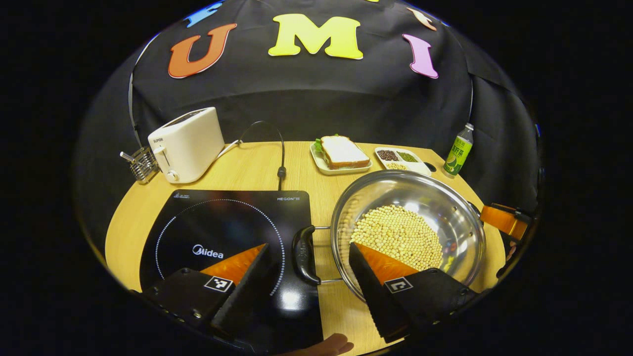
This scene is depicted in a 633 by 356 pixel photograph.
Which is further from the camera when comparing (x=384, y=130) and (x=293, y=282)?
(x=384, y=130)

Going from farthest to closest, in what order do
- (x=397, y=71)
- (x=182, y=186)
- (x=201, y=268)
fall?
(x=397, y=71)
(x=182, y=186)
(x=201, y=268)

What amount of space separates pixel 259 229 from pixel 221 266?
100mm

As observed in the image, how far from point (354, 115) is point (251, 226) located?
1.746 ft

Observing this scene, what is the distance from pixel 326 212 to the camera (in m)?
0.264

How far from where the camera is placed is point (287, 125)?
529 millimetres

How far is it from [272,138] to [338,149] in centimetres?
28.2

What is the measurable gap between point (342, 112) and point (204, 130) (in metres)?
0.457

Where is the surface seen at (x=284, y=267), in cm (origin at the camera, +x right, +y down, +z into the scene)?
(-3.3, 11.0, 14.8)

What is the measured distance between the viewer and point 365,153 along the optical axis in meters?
0.449

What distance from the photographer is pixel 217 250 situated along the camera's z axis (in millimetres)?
148

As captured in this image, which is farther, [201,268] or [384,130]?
[384,130]

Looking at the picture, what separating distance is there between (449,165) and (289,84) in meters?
0.589

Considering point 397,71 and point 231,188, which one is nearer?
point 231,188

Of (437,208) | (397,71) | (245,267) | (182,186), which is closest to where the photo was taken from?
(245,267)

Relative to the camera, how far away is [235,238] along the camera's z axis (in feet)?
0.555

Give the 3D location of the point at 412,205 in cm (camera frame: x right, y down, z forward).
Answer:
(17.7, 5.3, 24.6)

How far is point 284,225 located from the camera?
0.197 m

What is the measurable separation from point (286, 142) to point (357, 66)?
0.414 meters

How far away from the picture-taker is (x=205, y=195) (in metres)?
0.224

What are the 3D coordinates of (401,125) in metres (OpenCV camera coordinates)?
(0.348, -0.249, 0.533)

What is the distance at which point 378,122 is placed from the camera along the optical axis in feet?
1.760

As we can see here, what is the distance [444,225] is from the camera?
0.666 ft
